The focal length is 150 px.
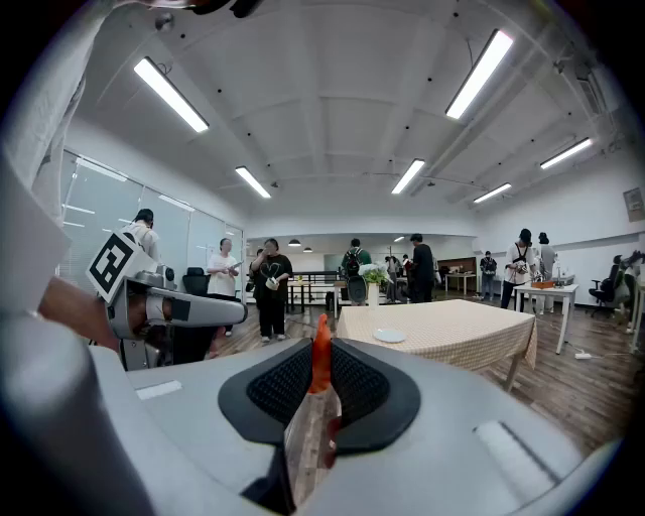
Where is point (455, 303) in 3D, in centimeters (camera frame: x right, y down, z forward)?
(117.8, 38.5, 106.9)

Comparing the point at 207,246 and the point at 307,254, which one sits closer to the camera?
the point at 207,246

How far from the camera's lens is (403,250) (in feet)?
19.558

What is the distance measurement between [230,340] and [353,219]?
4.111m

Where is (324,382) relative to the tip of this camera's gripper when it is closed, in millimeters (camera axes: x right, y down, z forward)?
(8, 41, -8)

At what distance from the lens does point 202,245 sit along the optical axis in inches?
107.80

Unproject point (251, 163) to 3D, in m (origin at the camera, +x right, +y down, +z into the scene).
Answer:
(-1.691, -2.319, 3.097)

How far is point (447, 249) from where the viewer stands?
16.975 ft

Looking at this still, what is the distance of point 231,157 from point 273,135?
3.719 feet

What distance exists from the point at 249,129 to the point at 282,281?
116.87 inches

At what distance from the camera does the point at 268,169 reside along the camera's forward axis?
3508 millimetres

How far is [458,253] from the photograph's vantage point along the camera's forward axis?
4.762 metres

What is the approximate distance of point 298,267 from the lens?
18.734ft

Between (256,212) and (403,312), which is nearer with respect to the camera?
(403,312)

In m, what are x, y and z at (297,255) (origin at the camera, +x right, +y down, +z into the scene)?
(-0.927, -0.188, 5.750)

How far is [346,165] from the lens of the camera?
3.536 m

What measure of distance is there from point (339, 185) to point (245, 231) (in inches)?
127.90

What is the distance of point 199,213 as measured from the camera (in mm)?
2634

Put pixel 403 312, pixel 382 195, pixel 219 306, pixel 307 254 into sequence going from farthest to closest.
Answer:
1. pixel 307 254
2. pixel 382 195
3. pixel 403 312
4. pixel 219 306

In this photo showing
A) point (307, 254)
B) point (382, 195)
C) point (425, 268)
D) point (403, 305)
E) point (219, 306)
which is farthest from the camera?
point (307, 254)

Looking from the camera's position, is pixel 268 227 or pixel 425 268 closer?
pixel 425 268

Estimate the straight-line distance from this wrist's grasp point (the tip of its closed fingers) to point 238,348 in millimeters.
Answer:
2344

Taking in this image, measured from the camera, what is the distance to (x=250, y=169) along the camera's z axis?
3.299 m

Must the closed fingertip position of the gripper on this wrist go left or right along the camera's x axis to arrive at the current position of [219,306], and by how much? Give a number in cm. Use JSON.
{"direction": "left", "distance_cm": 9.7}

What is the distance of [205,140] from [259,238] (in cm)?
299.4

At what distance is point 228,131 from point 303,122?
4.715 ft

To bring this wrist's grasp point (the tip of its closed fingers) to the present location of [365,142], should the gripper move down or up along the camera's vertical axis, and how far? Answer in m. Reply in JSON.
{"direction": "up", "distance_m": 2.583}
